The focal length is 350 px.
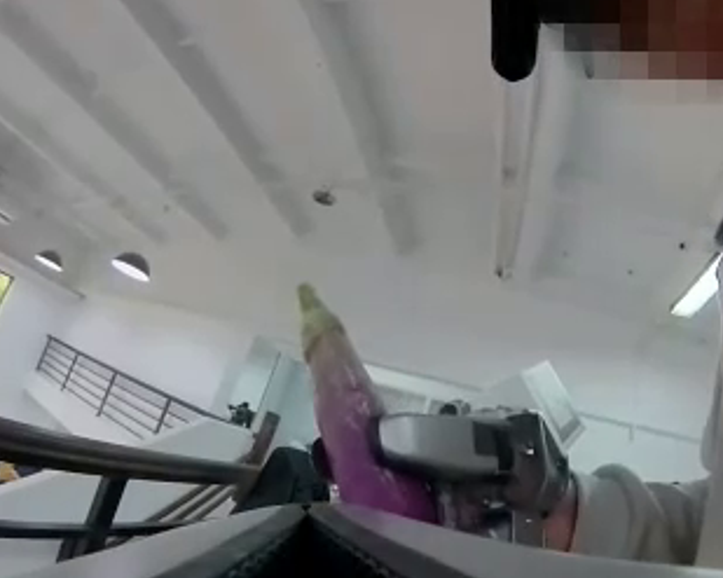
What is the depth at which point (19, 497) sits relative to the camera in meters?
1.278

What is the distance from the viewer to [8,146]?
352.8cm

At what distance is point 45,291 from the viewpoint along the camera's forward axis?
5345 millimetres

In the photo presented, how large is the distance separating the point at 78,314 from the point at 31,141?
3.801 metres

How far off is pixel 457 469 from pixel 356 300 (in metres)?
4.227

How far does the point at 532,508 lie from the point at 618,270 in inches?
148.71

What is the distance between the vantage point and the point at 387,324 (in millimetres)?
4127

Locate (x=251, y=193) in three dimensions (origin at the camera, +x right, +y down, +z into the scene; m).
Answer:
(-1.348, -1.227, 4.240)

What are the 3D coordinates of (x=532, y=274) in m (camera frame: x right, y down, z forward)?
(1.811, -0.170, 3.660)

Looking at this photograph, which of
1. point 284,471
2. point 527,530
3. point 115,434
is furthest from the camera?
point 115,434

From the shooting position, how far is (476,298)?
3.880m

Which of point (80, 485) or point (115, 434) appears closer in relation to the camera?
point (80, 485)

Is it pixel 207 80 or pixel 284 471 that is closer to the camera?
pixel 284 471

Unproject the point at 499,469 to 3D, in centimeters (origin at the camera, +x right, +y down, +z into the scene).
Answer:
(7.9, 9.7, 17.7)

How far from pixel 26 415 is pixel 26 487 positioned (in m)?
5.695

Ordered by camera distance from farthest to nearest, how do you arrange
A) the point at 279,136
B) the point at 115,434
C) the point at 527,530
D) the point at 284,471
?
the point at 115,434 > the point at 279,136 > the point at 284,471 > the point at 527,530

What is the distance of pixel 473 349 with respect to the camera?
11.981ft

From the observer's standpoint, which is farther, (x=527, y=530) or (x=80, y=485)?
(x=80, y=485)

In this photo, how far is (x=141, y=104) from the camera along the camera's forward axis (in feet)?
10.509

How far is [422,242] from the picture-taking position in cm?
412.2

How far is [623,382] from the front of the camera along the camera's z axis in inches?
117.46

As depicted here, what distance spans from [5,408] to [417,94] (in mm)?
8164

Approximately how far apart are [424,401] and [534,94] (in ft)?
13.847
